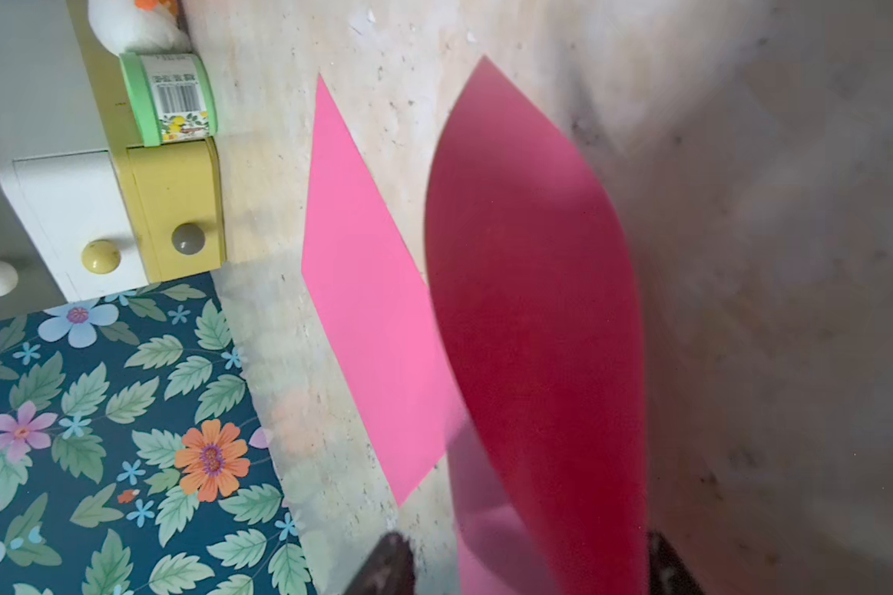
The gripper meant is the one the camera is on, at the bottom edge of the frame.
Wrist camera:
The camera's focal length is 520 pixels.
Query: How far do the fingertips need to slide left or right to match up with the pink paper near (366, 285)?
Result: 62 mm to the left
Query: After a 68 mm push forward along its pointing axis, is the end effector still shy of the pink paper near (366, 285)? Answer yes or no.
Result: yes
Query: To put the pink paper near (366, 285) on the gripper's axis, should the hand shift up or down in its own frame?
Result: down
